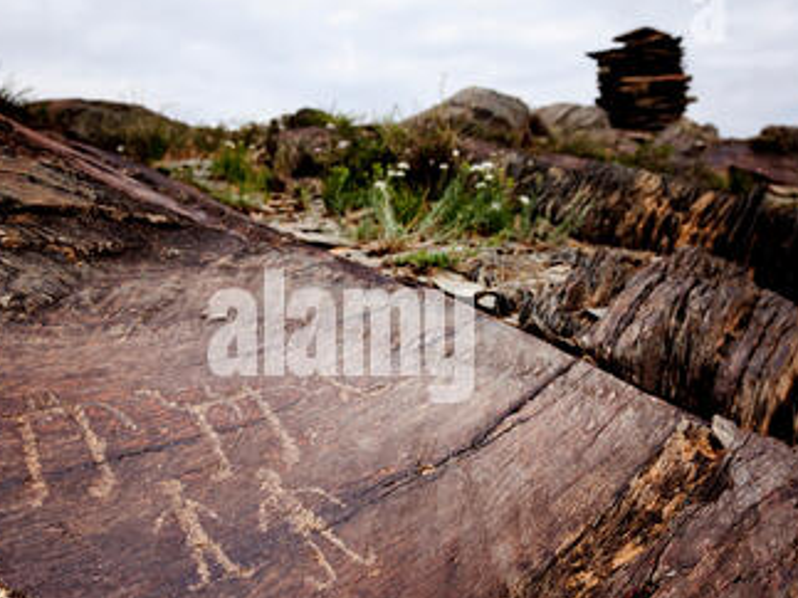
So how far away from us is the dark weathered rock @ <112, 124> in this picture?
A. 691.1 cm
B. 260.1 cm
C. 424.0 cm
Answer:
C.
